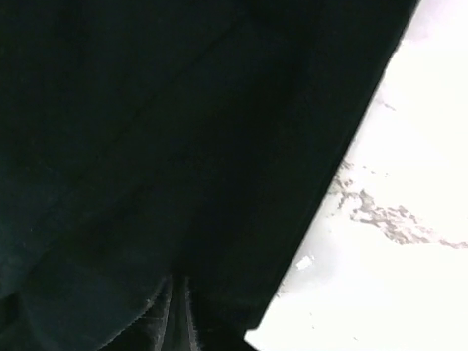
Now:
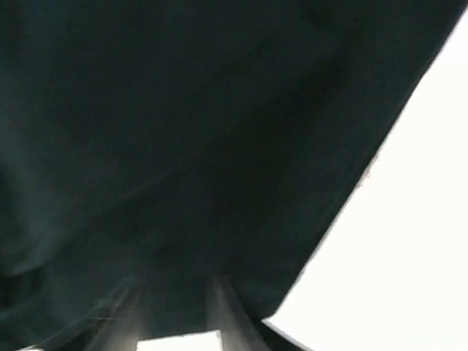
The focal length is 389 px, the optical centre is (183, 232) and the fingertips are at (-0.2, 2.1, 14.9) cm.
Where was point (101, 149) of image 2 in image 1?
[43, 173]
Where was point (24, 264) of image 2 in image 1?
out of view
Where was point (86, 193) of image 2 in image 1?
[35, 220]
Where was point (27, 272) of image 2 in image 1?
[2, 299]
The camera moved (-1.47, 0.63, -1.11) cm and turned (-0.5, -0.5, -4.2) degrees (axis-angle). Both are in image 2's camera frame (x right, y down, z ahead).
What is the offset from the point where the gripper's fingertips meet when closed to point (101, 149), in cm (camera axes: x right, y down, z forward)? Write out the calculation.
Same point in image 1: (43, 173)
Lens distortion: small
Corrected for the turn = (43, 173) rotated by (0.5, 0.5, 4.2) degrees = (51, 160)
Disparity in x = 51 - 101 = -50 px
Pixels from centre = 51 - 183 = -132 px
Depth = (focal length * move right - pixels from centre * move ahead) / disparity = (389 * (-1.47) - (-132) * (-1.11)) / (-50) = (-571.83 - 146.52) / (-50) = -718.35 / (-50) = 14.4 cm
Right of the camera = (x - centre x) * depth / focal length = (101 - 183) * 14.4 / 389 = -3.0 cm
Down from the camera = (y - centre y) * depth / focal length = (149 - 232) * 14.4 / 389 = -3.1 cm
Offset = (right, down, depth) - fingertips = (-3.0, -3.1, 14.4) - (-0.2, 2.1, 14.9) = (-2.8, -5.2, -0.5) cm
Between the fingers? no
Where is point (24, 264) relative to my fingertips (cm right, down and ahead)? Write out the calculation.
Same point in image 1: out of view, so can't triangulate
Depth by eye ≈ 19.3 cm
Right of the camera = (x - centre x) * depth / focal length = (24 - 183) * 19.3 / 389 = -7.9 cm
Down from the camera = (y - centre y) * depth / focal length = (264 - 232) * 19.3 / 389 = 1.6 cm
Offset = (right, down, depth) - fingertips = (-7.9, 1.6, 19.3) - (-0.2, 2.1, 14.9) = (-7.7, -0.5, 4.4) cm
Between the fingers? no
